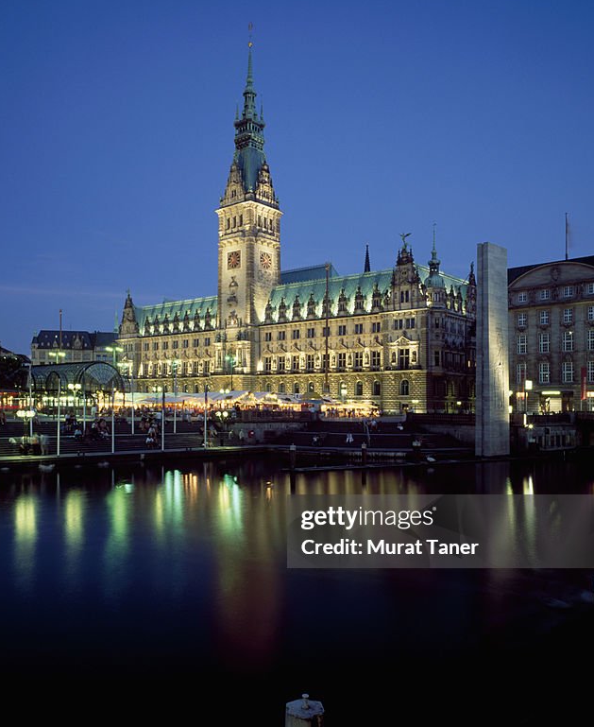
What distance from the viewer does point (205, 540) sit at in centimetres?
2774

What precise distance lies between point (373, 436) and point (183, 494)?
136 feet

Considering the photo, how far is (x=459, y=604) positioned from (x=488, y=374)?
5363cm

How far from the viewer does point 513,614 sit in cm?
1807

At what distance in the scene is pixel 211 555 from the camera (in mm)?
25085

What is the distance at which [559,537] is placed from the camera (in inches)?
1124

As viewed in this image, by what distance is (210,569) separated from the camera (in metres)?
22.9

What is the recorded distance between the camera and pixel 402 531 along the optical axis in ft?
98.6

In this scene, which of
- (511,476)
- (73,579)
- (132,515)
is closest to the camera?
(73,579)

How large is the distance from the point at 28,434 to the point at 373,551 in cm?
5224

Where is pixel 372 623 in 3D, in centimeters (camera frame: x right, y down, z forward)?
(203, 701, 1735)

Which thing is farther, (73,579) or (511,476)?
(511,476)

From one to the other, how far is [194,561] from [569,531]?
17.4m

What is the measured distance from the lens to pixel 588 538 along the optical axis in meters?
27.5

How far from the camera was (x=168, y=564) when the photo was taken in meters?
23.6

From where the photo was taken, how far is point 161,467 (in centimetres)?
5905

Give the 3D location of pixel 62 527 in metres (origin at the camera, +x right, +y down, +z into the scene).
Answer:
(-11.11, 7.75, 30.17)

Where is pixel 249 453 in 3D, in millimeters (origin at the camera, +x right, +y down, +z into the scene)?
(-5457, 10360, 73975)

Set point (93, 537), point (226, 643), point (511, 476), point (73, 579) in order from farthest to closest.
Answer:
point (511, 476), point (93, 537), point (73, 579), point (226, 643)

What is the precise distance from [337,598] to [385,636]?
3.67 m

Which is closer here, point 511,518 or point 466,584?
point 466,584

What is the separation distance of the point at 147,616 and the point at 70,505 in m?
20.8

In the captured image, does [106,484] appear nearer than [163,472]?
Yes
